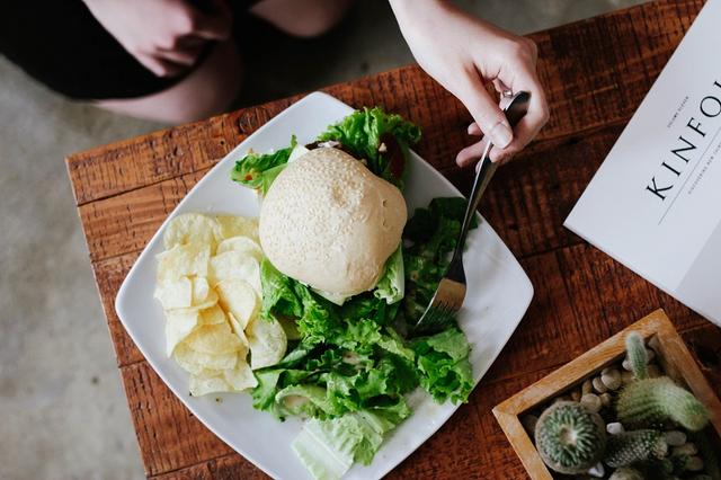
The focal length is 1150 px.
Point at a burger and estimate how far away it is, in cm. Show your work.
Pixel: (332, 224)
Edges: (286, 166), (394, 300)
Size in the image = sqrt((394 - 286)^2 + (300 - 166)^2) = 172 px
Actual size ≈ 12.1 cm
Depth = focal length * actual size / size in the image = 1150 * 12.1 / 172 = 80.9 cm
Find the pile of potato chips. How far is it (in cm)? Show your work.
Pixel: (216, 303)
Edges: (201, 215), (232, 391)
Size in the image = sqrt((232 - 201)^2 + (391 - 215)^2) = 179 px
Actual size ≈ 13.2 cm
Depth = focal length * actual size / size in the image = 1150 * 13.2 / 179 = 84.8 cm
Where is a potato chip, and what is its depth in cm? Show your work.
Pixel: (202, 360)
Edges: (172, 356), (237, 363)
Size in the image = sqrt((237 - 172)^2 + (363 - 356)^2) = 65 px
Actual size ≈ 4.8 cm
Depth = focal length * actual size / size in the image = 1150 * 4.8 / 65 = 84.9 cm
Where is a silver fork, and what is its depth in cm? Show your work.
Pixel: (455, 267)
Edges: (430, 332), (521, 91)
Size in the image = sqrt((521 - 430)^2 + (332 - 91)^2) = 258 px
Actual size ≈ 18.9 cm
Depth = focal length * actual size / size in the image = 1150 * 18.9 / 258 = 84.2 cm
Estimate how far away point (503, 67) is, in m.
0.81
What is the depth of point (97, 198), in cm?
90.1
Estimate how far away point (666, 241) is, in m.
0.87
